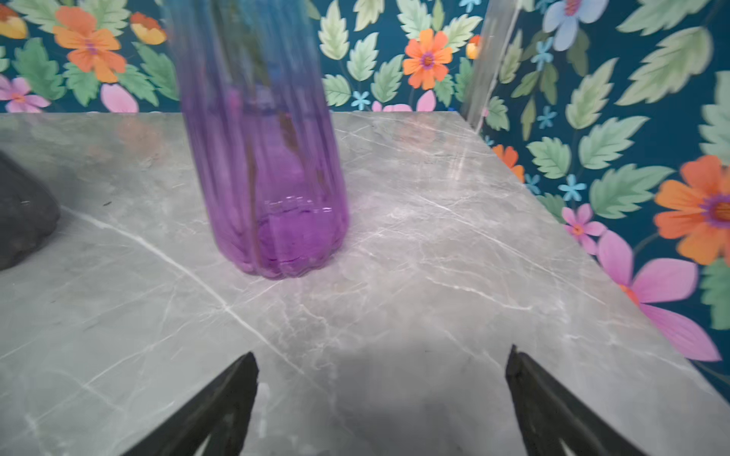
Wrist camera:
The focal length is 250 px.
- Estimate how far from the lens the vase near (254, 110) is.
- I'd say 13.9 cm.
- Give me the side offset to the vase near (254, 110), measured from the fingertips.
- 6.8 cm left.
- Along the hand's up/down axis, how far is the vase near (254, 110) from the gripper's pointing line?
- Moving 7.7 cm up aligns it.
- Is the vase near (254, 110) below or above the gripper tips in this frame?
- In the frame, the vase near (254, 110) is above the gripper tips.
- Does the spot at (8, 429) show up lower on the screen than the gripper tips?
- Yes.
